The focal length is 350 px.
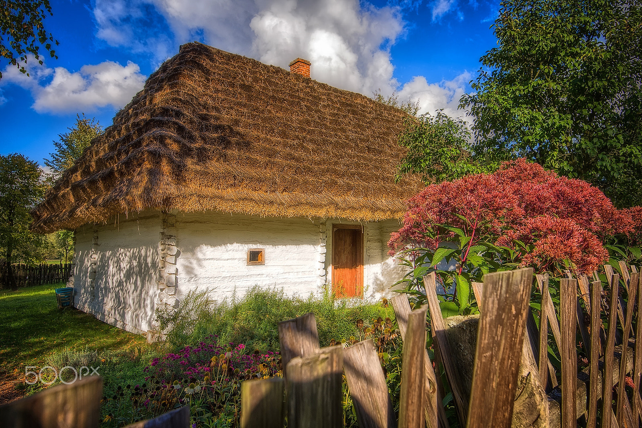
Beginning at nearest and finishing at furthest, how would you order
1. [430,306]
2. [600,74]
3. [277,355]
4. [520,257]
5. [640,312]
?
[430,306]
[640,312]
[520,257]
[277,355]
[600,74]

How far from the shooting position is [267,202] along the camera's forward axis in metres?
6.80

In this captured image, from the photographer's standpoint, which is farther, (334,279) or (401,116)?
(401,116)

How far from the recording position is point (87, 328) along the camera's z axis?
24.5 feet

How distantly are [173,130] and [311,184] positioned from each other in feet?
9.94

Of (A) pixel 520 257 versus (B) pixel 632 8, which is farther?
(B) pixel 632 8

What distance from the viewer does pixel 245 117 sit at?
8.37 metres

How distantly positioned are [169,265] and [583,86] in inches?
306

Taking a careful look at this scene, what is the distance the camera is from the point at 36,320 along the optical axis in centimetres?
814

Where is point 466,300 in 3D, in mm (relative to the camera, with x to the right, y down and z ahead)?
(868, 518, 2092)

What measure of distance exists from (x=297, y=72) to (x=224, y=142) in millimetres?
5577

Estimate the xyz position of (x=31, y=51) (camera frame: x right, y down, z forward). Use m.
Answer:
(-4.53, -2.55, 5.47)

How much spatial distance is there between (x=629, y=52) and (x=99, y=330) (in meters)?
11.3

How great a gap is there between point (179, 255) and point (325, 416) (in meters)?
6.24

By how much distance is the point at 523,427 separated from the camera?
1108 millimetres

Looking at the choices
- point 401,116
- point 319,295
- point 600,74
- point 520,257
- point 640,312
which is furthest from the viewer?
point 401,116

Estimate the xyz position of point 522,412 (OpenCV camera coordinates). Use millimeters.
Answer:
(642, 634, 1112)

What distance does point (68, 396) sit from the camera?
0.60 metres

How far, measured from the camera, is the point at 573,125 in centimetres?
625

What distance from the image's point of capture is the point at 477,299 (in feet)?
4.52

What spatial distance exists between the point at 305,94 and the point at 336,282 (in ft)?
18.1

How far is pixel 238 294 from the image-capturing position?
23.6 feet

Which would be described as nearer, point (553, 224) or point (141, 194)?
point (553, 224)
